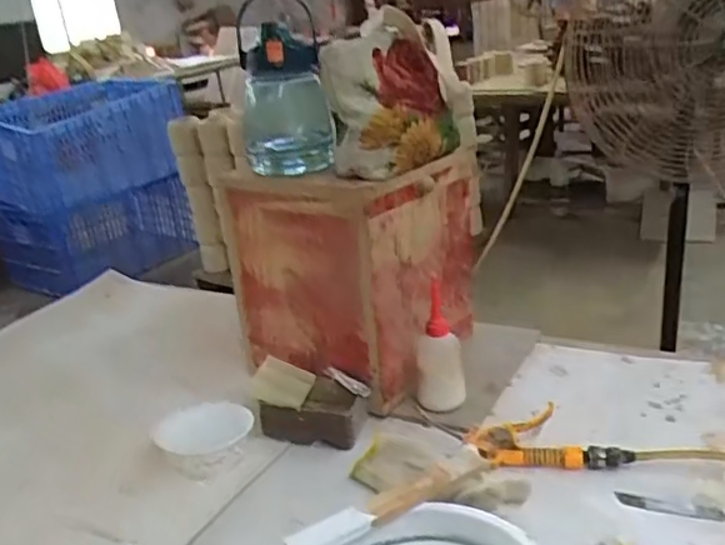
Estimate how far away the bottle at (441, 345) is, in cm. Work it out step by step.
Edge pixels: (437, 279), (439, 413)
Actual span ≈ 17.4 cm
Span in pixels = √((439 − 437)² + (413 − 279)²) = 134 px
Focal length ≈ 700 px
Depth = focal length × actual span / span in pixels = 700 × 17.4 / 134 = 90.9 cm
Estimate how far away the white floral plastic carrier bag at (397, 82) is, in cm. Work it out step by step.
Edge pixels: (389, 5), (389, 178)
Actual span ≈ 21.3 cm
Span in pixels = 178 − 5 = 173 px
Depth = focal length × actual span / span in pixels = 700 × 21.3 / 173 = 86.2 cm
